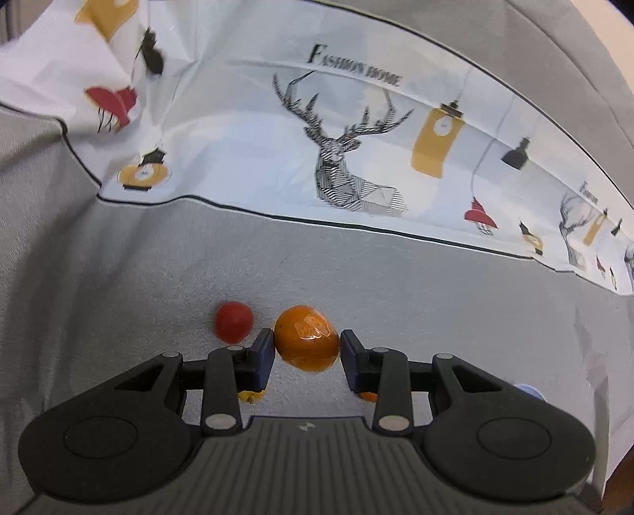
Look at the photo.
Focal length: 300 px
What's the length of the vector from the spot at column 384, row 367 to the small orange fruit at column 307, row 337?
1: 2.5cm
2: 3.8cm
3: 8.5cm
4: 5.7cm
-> 4: 5.7cm
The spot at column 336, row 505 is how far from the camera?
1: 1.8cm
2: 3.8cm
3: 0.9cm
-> 2: 3.8cm
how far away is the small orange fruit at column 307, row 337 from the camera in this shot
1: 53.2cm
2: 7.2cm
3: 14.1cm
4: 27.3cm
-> 3: 14.1cm
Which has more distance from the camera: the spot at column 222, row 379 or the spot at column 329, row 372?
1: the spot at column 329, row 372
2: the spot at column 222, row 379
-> 1: the spot at column 329, row 372
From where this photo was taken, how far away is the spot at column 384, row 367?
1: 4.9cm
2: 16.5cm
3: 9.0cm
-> 3: 9.0cm
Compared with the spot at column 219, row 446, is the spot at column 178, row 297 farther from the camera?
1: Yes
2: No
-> 1: Yes
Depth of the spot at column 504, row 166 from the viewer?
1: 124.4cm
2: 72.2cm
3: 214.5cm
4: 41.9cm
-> 4: 41.9cm
